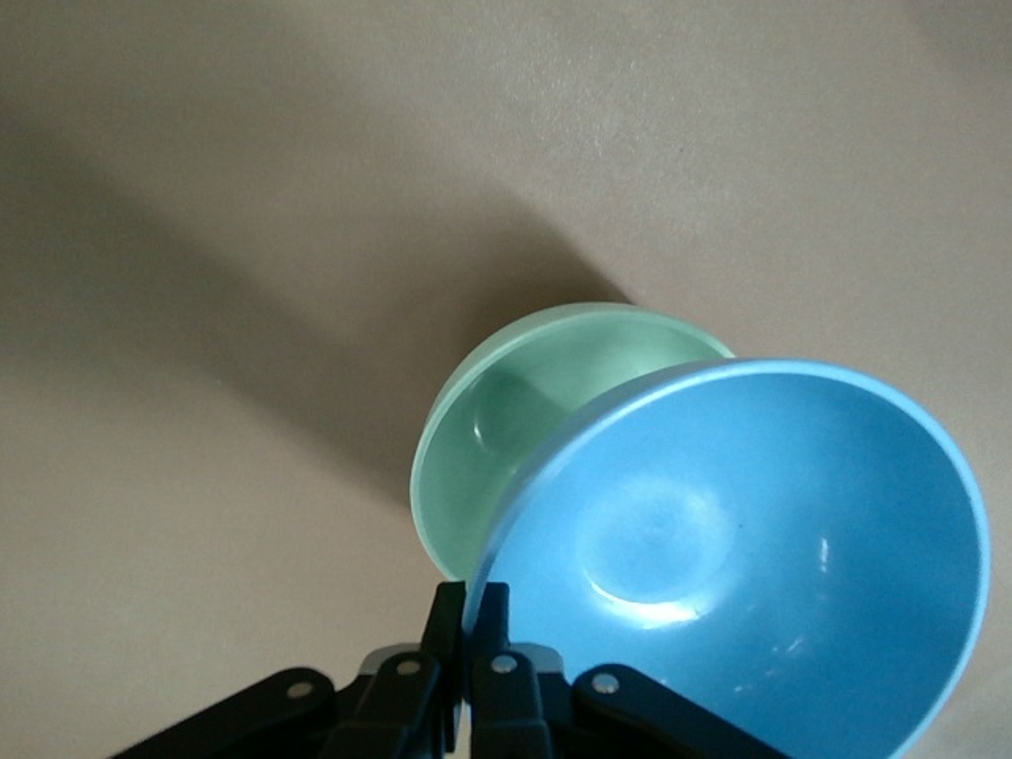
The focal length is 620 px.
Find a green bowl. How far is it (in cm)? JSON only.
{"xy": [549, 362], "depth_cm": 25.0}
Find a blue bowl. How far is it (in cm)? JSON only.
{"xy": [756, 533], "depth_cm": 18.3}
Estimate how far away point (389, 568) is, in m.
0.302
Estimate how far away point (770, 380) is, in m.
0.157
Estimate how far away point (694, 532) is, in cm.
18.7
